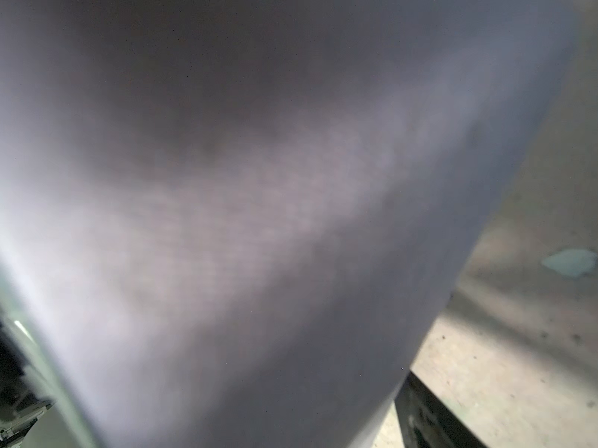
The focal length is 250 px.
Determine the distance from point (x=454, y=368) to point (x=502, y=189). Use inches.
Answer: Roughly 3 in in a straight line.
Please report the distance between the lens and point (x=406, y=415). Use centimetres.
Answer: Close to 8 cm.
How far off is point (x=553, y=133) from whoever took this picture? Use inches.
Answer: It's about 3 in away.
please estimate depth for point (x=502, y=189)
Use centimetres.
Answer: The depth is 9 cm.
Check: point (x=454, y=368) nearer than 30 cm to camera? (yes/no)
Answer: yes
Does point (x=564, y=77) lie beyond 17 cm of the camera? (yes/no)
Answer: no
